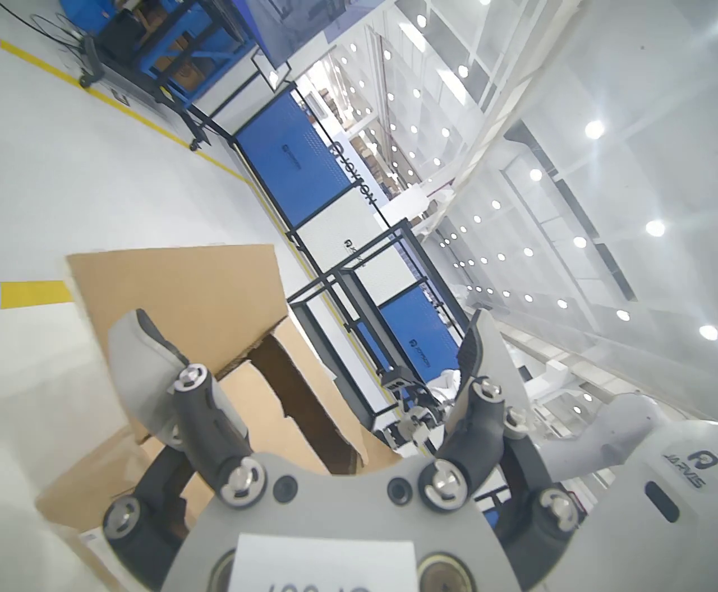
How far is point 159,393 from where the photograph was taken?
0.256 ft

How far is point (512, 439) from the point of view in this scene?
0.247ft

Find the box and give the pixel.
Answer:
(185, 291)

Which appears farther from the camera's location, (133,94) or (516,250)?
(516,250)

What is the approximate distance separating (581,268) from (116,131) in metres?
6.046

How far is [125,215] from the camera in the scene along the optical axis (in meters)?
1.305

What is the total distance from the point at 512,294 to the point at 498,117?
381.7cm

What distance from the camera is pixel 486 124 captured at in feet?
12.299

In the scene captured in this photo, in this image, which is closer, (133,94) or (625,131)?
(133,94)

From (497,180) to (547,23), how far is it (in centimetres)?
240.8

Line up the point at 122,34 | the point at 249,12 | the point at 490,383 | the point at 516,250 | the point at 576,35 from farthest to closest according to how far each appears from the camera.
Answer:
the point at 516,250 → the point at 576,35 → the point at 249,12 → the point at 122,34 → the point at 490,383

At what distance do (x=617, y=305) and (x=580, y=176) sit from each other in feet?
7.064

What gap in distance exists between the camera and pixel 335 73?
15.144 feet

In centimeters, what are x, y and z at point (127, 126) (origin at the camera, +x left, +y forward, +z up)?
(144.8, 168.8, 117.0)

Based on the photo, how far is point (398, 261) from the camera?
3187 millimetres

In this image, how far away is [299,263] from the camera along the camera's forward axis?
3198mm

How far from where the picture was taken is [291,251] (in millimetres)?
3221

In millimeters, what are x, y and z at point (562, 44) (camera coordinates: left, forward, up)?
(-2622, 2820, 3063)
